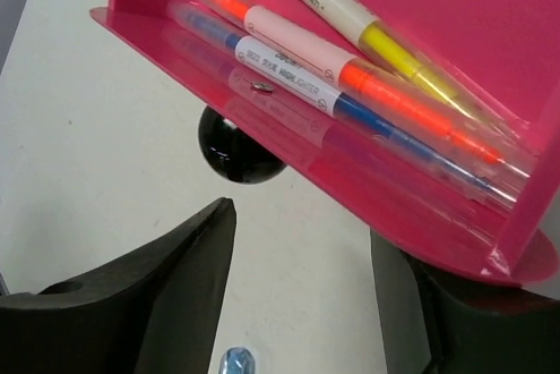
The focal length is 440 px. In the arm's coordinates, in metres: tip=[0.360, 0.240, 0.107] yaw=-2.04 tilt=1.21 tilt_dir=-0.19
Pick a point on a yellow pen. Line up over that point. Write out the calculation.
Yellow pen: at (332, 7)
Spot straight below the gripper: (416, 229)
Gap right in the image ≈ 0.029 m (measured parallel to the ground, though from here the point appears left of the landing spot)
Gap up in the image ≈ 0.053 m
Image right, in the arm's axes = (cos(yaw), sin(yaw)) = (cos(-2.04), sin(-2.04)) = (-0.452, -0.892)
Image up, in the arm's axes = (-sin(yaw), cos(yaw)) = (0.892, -0.452)
Move = gap right × image right + gap up × image up = 0.029 × (-0.452, -0.892) + 0.053 × (0.892, -0.452) = (0.034, -0.050) m
New position = tip + move = (0.360, 0.240) + (0.034, -0.050) = (0.394, 0.190) m
Distance to move = √(0.034² + (-0.050)²) = 0.060 m
Lined up to begin with (within 0.02 m)? 0.060 ≥ 0.02, so no
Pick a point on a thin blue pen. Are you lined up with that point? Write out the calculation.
Thin blue pen: at (332, 103)
Spot straight below the gripper: (416, 229)
Gap right in the image ≈ 0.028 m (measured parallel to the ground, though from here the point appears left of the landing spot)
Gap up in the image ≈ 0.025 m
Image right, in the arm's axes = (cos(yaw), sin(yaw)) = (cos(-2.04), sin(-2.04)) = (-0.452, -0.892)
Image up, in the arm's axes = (-sin(yaw), cos(yaw)) = (0.892, -0.452)
Move = gap right × image right + gap up × image up = 0.028 × (-0.452, -0.892) + 0.025 × (0.892, -0.452) = (0.010, -0.036) m
New position = tip + move = (0.360, 0.240) + (0.010, -0.036) = (0.370, 0.204) m
Distance to move = √(0.010² + (-0.036)²) = 0.037 m
Lined up (within 0.02 m)? 0.037 ≥ 0.02, so no
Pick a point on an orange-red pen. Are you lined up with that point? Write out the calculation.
Orange-red pen: at (354, 69)
Spot straight below the gripper: (416, 229)
Gap right in the image ≈ 0.035 m (measured parallel to the ground, though from here the point appears left of the landing spot)
Gap up in the image ≈ 0.032 m
Image right, in the arm's axes = (cos(yaw), sin(yaw)) = (cos(-2.04), sin(-2.04)) = (-0.452, -0.892)
Image up, in the arm's axes = (-sin(yaw), cos(yaw)) = (0.892, -0.452)
Move = gap right × image right + gap up × image up = 0.035 × (-0.452, -0.892) + 0.032 × (0.892, -0.452) = (0.013, -0.046) m
New position = tip + move = (0.360, 0.240) + (0.013, -0.046) = (0.373, 0.194) m
Distance to move = √(0.013² + (-0.046)²) = 0.048 m
Lined up (within 0.02 m)? 0.048 ≥ 0.02, so no
